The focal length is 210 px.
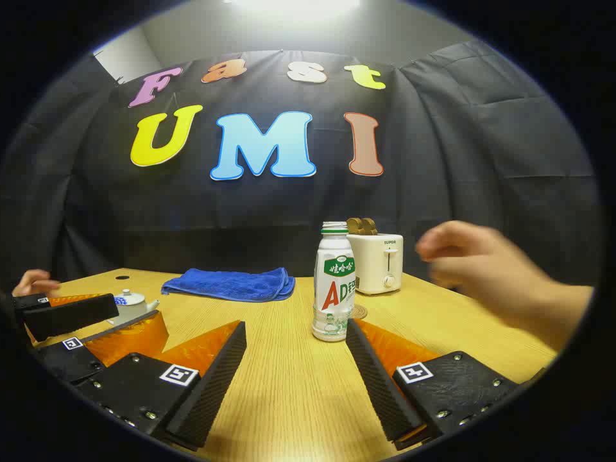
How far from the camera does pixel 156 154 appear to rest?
0.544 m

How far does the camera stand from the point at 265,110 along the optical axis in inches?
24.04

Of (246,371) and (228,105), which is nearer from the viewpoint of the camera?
(246,371)

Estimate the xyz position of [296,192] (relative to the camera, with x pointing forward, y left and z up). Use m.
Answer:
(0.628, 0.034, 0.138)

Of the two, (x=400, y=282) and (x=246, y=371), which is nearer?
(x=246, y=371)

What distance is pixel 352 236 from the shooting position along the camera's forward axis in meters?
0.516

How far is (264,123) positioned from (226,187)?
11.38 inches

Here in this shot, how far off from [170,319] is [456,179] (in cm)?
101.6

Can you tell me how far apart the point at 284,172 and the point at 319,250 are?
0.426 m

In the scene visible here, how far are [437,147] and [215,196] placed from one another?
93.4 centimetres

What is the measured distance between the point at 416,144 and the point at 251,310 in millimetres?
884

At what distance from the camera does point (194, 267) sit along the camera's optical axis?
60.3 cm

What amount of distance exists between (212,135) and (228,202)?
285 millimetres

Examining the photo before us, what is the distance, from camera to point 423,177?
0.696 meters

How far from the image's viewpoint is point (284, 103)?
62.3cm

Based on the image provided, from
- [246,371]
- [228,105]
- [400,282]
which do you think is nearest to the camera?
[246,371]

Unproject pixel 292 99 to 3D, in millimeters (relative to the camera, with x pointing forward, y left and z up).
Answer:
(629, 47, 572)

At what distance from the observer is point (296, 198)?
0.629 m

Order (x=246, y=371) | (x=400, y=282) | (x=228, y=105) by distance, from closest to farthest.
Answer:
(x=246, y=371), (x=400, y=282), (x=228, y=105)

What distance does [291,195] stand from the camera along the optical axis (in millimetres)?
626

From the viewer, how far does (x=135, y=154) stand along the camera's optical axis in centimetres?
52.6

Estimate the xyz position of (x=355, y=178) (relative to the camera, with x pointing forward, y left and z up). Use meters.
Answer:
(0.669, -0.164, 0.206)
